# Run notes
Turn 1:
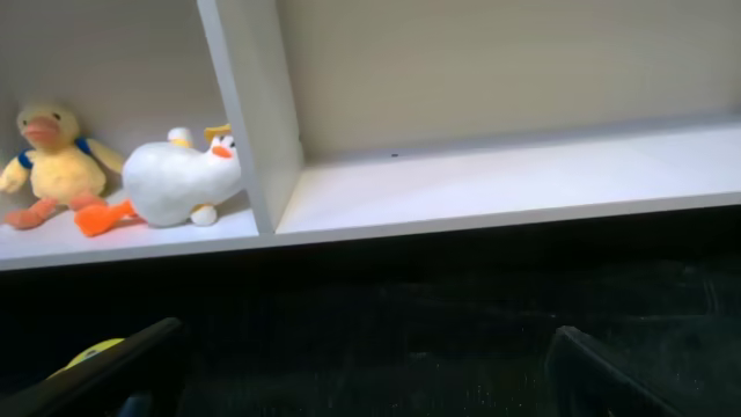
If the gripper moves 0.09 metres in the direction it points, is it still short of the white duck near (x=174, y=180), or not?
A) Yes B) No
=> A)
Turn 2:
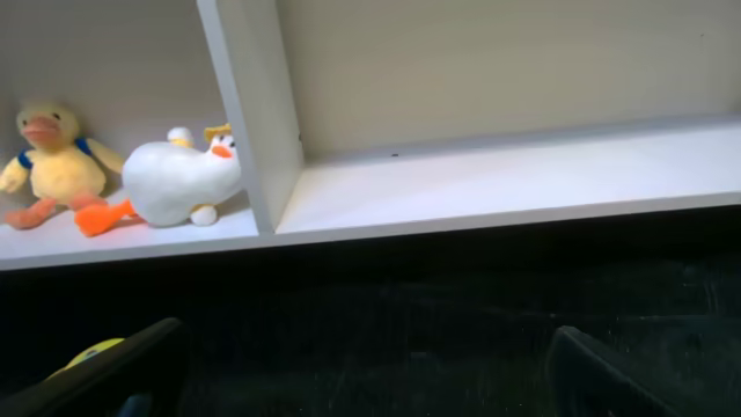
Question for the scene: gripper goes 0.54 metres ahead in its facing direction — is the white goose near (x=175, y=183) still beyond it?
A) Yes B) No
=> B)
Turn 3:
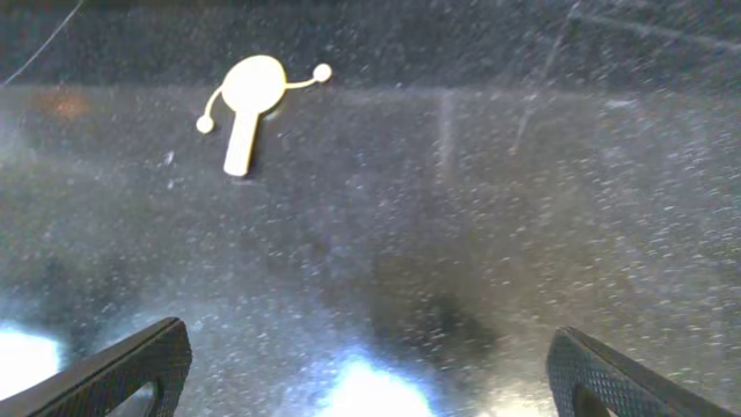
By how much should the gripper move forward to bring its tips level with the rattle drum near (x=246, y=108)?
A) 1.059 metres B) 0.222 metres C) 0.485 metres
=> B)
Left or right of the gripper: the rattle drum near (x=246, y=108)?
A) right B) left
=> B)
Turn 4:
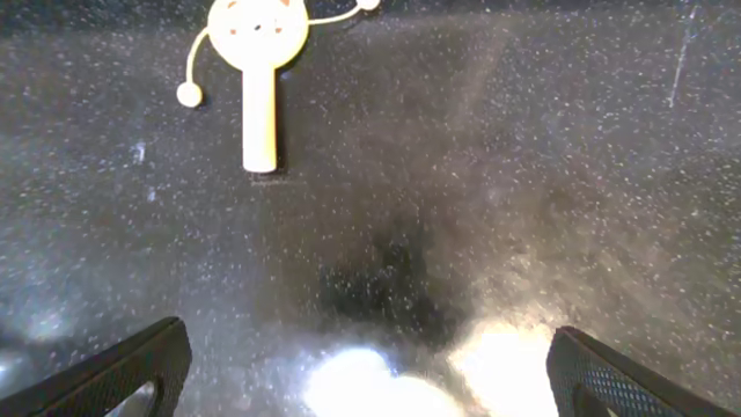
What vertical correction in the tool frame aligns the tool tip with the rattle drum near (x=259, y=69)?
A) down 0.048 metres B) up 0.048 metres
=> B)
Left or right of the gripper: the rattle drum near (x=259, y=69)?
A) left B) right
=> A)
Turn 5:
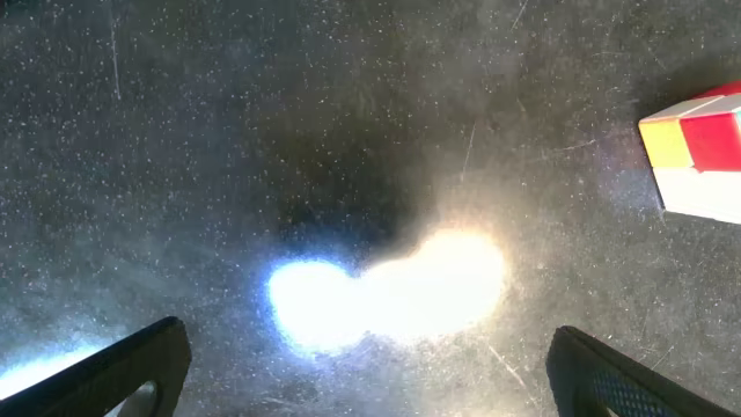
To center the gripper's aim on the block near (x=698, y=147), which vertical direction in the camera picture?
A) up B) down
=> A)
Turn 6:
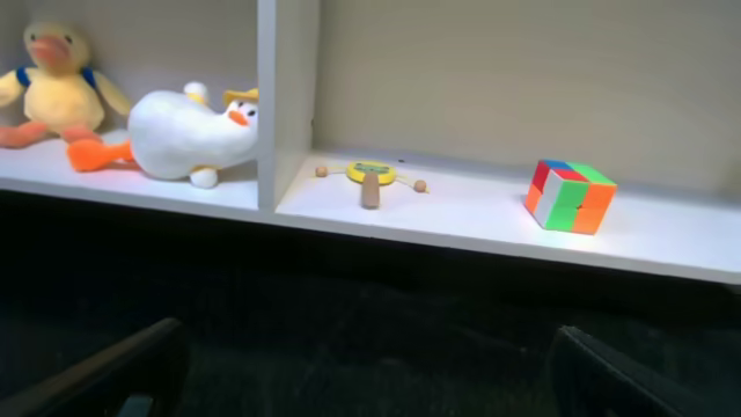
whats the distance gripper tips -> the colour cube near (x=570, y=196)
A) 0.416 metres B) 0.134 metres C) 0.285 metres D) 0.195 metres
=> C)
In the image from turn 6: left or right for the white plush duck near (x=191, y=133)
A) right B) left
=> B)
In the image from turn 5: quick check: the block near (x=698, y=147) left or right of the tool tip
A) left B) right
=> B)
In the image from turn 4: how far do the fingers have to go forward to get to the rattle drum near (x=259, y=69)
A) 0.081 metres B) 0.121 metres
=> B)
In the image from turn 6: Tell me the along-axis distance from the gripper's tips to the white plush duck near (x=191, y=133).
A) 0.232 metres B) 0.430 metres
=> A)
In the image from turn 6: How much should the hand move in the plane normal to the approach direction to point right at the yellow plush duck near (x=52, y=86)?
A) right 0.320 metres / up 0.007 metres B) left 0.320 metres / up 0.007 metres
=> B)
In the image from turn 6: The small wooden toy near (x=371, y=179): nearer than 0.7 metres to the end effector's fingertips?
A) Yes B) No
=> A)
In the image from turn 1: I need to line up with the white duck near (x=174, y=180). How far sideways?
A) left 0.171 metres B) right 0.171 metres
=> A)
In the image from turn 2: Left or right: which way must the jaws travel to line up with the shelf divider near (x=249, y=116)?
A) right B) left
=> B)
